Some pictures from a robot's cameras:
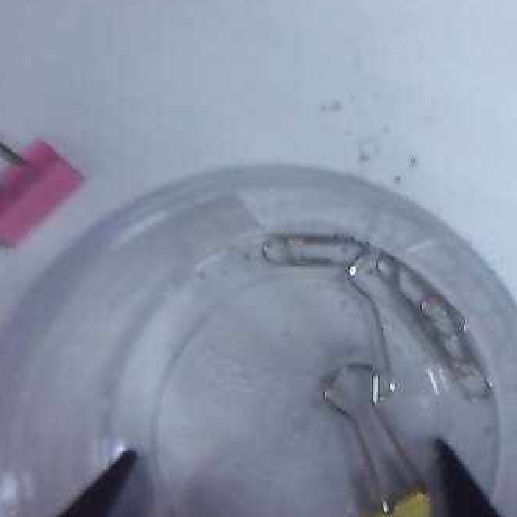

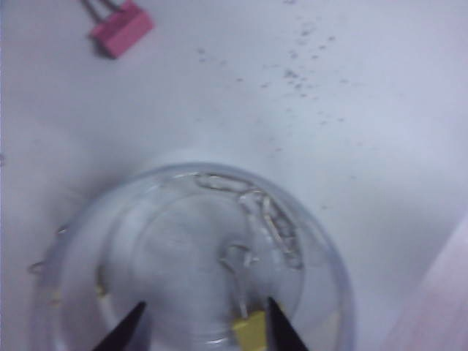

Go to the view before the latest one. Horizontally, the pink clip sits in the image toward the left.
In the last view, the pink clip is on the left.
